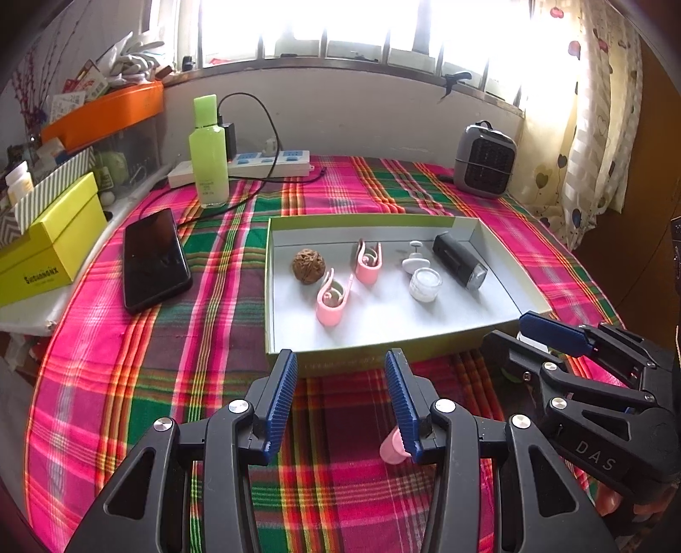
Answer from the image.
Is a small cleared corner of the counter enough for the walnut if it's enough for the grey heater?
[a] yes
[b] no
a
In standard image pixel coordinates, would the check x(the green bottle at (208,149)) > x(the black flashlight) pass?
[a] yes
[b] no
b
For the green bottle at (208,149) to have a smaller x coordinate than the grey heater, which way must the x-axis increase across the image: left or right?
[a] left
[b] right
b
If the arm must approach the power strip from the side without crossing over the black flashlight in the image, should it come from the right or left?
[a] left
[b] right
a
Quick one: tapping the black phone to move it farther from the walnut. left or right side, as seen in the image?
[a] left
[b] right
b
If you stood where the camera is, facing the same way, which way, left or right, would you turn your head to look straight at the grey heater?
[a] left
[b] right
b
